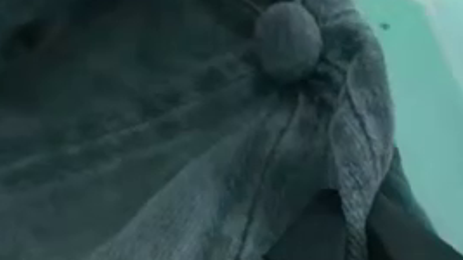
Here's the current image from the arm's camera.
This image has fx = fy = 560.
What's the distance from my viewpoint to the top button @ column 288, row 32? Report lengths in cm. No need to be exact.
11
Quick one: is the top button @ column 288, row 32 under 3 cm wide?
Yes
